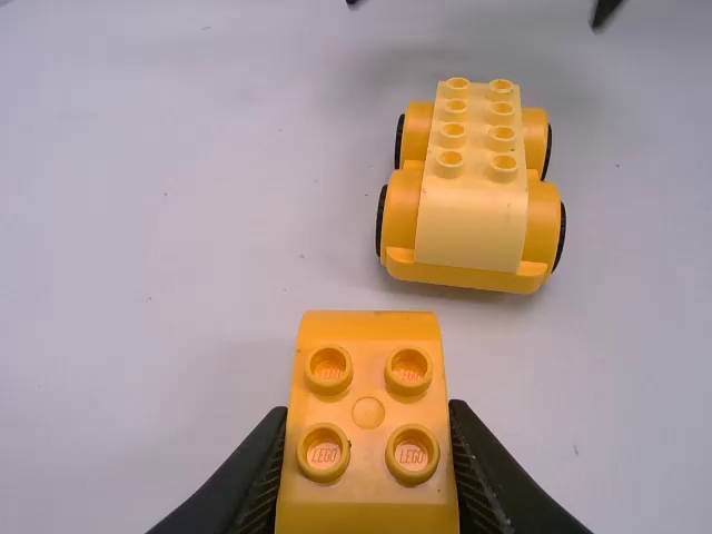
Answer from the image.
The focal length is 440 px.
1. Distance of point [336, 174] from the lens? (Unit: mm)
201 mm.
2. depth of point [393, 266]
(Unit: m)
0.142 m.
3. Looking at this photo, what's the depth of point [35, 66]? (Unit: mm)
290 mm.
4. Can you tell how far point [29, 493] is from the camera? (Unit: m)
0.118 m.
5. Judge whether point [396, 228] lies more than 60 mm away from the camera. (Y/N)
Y.
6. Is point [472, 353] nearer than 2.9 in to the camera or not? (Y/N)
N.
